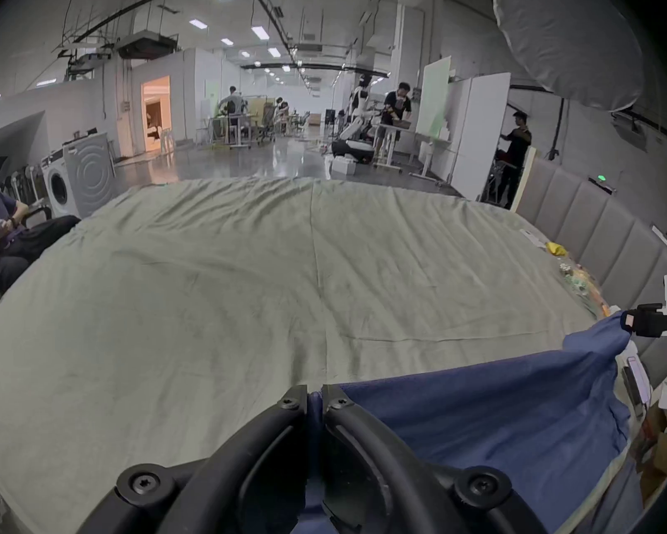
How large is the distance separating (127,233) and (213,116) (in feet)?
23.04

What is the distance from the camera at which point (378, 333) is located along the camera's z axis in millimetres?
311

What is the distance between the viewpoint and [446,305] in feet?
1.23

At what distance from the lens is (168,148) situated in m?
4.50

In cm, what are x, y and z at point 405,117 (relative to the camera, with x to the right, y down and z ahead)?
(132.7, -266.4, 359.0)

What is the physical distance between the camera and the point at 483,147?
7.543ft

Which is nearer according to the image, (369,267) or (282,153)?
(369,267)

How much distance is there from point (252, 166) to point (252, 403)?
3622mm

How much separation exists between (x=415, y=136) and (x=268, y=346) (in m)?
5.20

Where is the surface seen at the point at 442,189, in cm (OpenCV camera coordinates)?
(165.1, -118.4, 322.7)

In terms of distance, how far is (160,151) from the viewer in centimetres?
471.6

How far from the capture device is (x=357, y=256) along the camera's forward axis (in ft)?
1.51

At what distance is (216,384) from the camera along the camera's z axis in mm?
218

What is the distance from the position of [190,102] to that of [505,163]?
23.854ft

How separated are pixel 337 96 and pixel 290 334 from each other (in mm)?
7149

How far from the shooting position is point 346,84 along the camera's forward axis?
17.620 ft

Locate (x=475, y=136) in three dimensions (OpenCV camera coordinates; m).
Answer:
(1.867, -1.710, 2.448)

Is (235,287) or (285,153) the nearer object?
(235,287)

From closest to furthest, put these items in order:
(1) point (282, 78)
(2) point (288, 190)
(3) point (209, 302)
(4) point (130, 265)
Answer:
(3) point (209, 302) → (4) point (130, 265) → (2) point (288, 190) → (1) point (282, 78)

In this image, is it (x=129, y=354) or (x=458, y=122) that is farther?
(x=458, y=122)

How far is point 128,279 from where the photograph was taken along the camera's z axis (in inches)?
12.84

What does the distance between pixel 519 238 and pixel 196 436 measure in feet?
3.50

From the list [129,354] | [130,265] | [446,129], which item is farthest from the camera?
[446,129]
